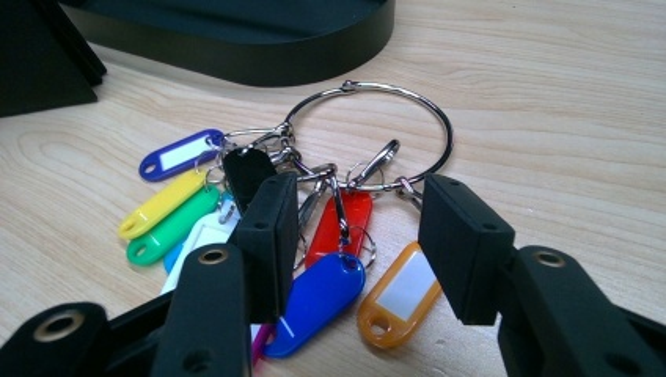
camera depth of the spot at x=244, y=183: 0.141 m.
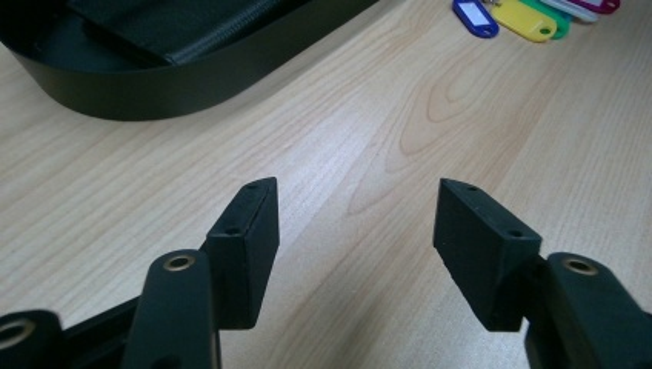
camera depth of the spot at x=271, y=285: 0.130 m.
